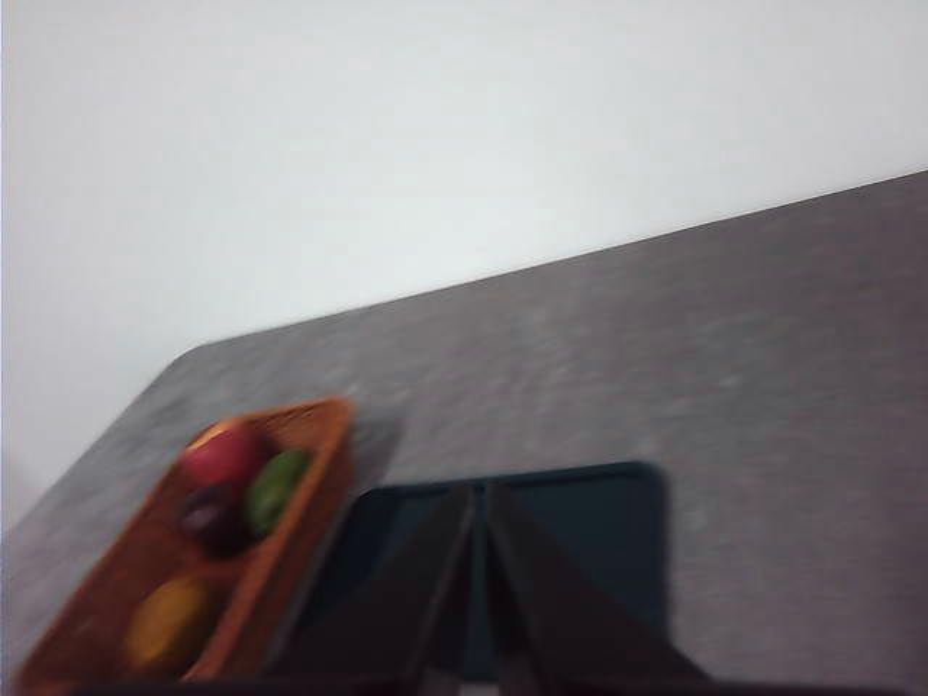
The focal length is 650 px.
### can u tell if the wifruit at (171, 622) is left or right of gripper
Left

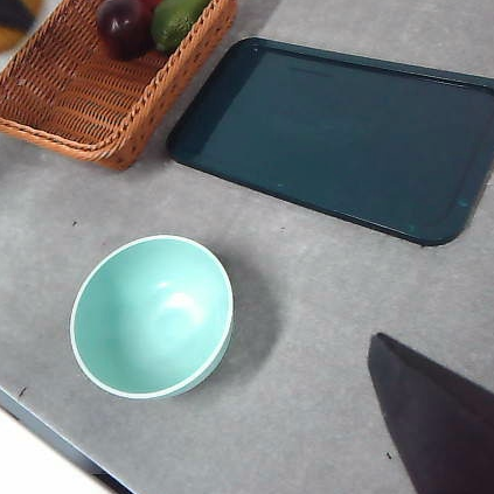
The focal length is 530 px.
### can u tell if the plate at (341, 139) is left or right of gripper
Right

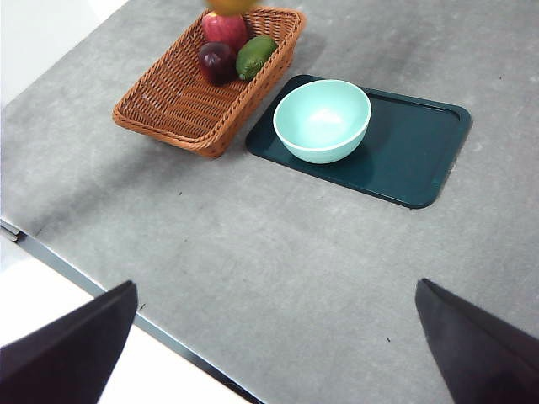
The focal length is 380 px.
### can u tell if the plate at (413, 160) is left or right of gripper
Right

